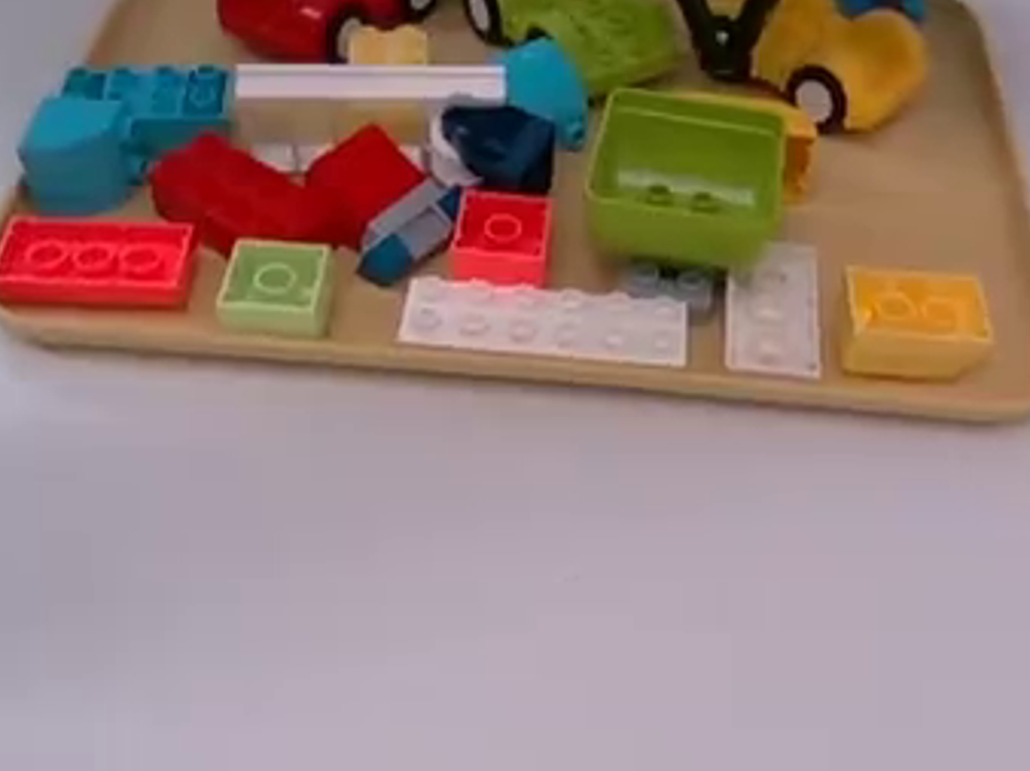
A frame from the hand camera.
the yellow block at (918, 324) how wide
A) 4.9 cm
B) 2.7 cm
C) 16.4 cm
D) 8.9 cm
A) 4.9 cm
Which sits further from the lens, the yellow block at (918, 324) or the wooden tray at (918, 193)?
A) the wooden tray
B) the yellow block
A) the wooden tray
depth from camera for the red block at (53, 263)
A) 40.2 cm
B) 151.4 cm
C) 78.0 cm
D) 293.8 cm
A) 40.2 cm
